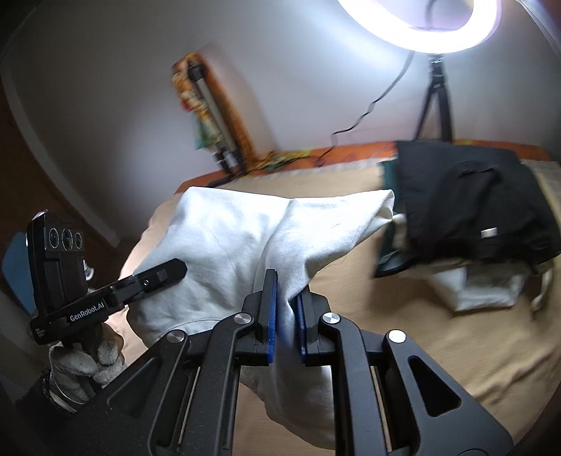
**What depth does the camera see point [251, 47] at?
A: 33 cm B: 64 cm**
A

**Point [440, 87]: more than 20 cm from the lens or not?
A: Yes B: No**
A

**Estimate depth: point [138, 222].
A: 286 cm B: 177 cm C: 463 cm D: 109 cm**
D

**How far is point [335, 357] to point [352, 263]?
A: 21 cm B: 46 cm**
A

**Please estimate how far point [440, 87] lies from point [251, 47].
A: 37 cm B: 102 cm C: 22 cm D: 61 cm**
A

